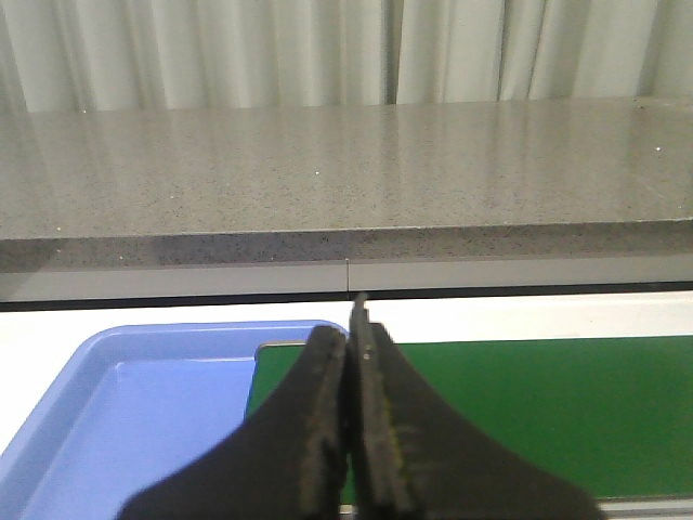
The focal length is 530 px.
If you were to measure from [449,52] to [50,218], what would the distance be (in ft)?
2.747

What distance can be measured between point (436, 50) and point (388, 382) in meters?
1.144

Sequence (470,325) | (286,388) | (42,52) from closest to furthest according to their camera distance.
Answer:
(286,388)
(470,325)
(42,52)

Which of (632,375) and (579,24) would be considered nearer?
(632,375)

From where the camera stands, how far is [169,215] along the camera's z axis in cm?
64.1

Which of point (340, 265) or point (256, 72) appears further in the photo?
point (256, 72)

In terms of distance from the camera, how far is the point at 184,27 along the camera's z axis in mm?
1115

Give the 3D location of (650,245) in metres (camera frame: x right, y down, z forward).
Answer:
(0.335, 0.010, 0.593)

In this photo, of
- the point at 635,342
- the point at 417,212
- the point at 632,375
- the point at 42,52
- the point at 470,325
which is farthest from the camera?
the point at 42,52

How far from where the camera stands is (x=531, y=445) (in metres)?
0.346

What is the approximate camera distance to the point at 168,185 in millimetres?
736

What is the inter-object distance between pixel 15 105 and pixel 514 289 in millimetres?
1115

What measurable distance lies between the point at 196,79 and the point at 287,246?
0.720m

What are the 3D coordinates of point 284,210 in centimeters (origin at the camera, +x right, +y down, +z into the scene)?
(-7.7, -3.1, 64.5)

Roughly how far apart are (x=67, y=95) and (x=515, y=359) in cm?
113.7

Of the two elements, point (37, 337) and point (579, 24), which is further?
point (579, 24)

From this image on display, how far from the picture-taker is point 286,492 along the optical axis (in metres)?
0.062

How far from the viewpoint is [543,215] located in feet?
1.966

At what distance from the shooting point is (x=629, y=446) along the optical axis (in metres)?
0.341

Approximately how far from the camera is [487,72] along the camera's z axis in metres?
1.145

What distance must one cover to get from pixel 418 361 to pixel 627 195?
0.379 metres

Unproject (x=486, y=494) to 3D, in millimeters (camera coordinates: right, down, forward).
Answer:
(16, 29, 61)

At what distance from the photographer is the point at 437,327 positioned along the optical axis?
580 millimetres
